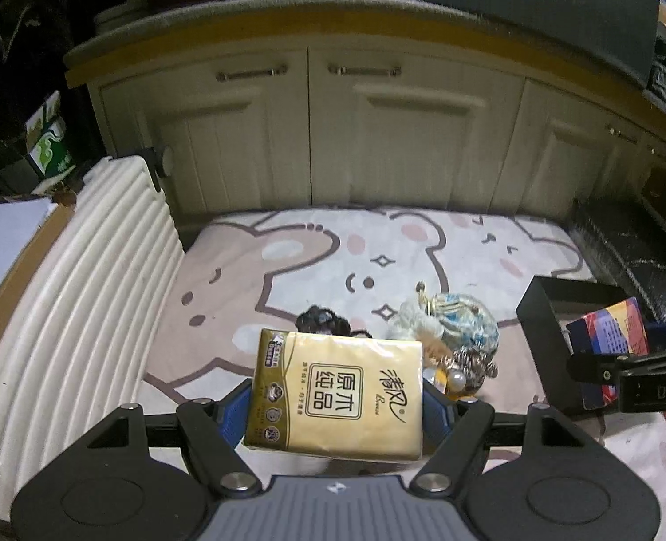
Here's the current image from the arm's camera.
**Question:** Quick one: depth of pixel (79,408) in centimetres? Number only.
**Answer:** 22.9

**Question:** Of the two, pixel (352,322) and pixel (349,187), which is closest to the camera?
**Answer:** pixel (352,322)

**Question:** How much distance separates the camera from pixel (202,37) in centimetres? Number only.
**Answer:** 35.4

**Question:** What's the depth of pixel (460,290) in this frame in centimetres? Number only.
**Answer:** 44.6

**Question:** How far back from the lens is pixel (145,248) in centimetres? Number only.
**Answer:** 39.6

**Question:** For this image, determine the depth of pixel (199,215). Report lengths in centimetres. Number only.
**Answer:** 59.9

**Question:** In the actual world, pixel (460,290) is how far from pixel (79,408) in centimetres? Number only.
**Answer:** 49.1

